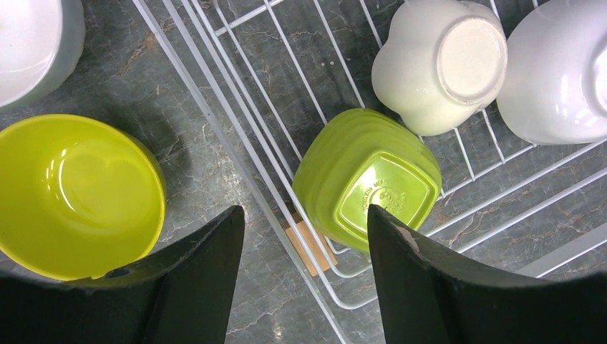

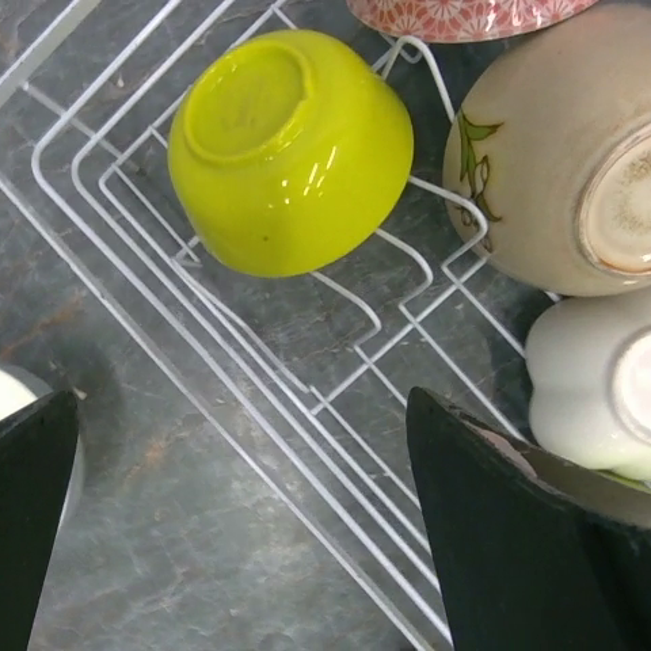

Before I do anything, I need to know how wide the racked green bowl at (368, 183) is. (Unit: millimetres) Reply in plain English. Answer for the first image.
93 millimetres wide.
